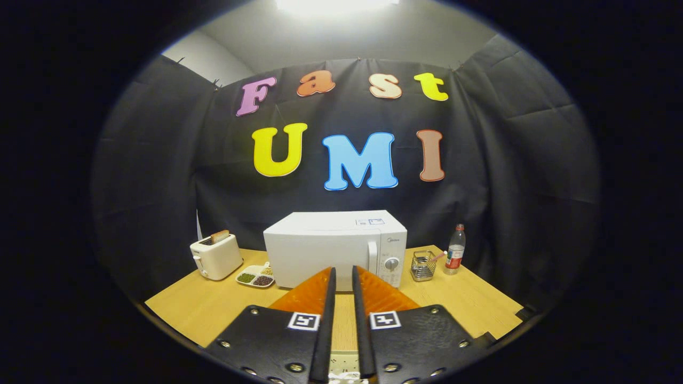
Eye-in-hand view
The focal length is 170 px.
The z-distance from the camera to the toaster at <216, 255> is 48 centimeters.
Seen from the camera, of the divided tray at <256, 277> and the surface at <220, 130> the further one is the surface at <220, 130>.
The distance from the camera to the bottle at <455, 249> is 49 centimeters.
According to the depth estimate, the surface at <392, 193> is 82 centimeters from the camera.
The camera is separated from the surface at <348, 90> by 78 centimeters.
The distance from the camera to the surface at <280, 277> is 48 centimeters.
